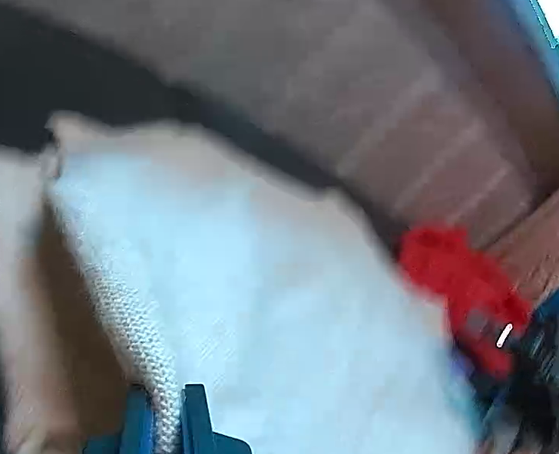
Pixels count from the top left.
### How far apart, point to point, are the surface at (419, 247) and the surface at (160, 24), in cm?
53.0 cm.

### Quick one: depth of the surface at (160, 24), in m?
0.548 m.

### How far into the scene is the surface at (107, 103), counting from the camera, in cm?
40.0 cm.

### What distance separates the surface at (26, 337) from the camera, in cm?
17.0 cm.

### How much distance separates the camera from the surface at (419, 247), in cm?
77.5 cm.

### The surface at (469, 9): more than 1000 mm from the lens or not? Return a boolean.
False

